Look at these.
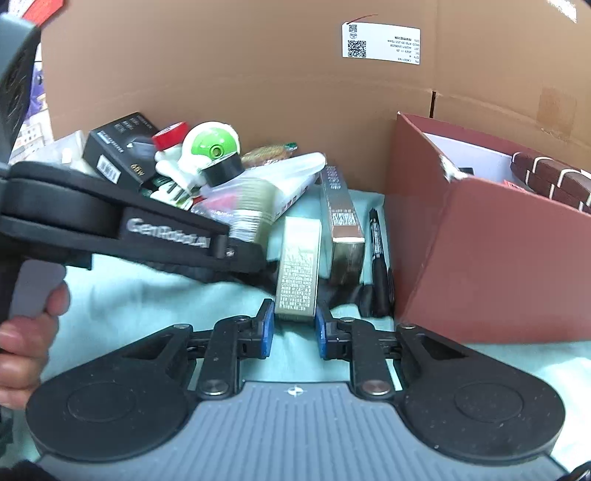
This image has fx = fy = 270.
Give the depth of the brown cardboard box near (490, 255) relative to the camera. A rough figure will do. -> around 4 inches
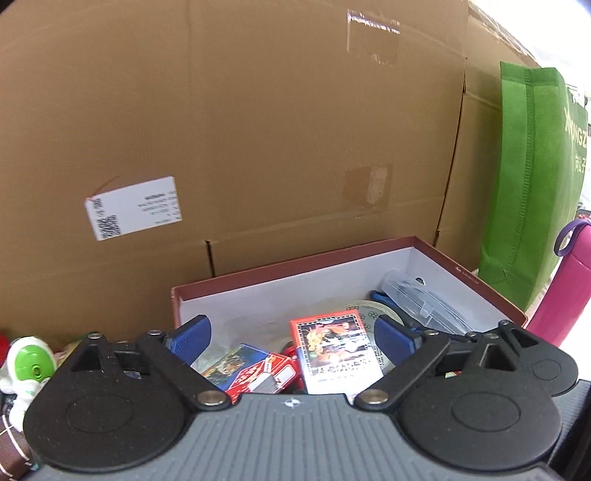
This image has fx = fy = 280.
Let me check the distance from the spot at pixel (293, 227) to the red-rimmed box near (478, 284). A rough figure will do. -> around 8 inches
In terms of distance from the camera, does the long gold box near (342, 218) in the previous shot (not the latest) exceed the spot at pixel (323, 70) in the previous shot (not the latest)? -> no
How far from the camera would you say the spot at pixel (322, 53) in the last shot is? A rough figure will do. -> around 7 inches
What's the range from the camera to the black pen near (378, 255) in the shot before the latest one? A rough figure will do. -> around 8 inches
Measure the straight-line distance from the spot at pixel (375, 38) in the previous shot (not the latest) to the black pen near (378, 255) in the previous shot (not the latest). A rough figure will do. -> around 8 inches
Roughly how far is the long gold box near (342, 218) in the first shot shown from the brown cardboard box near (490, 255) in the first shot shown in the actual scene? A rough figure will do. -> around 4 inches
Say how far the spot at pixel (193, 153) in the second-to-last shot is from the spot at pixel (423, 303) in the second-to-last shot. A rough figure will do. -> around 9 inches
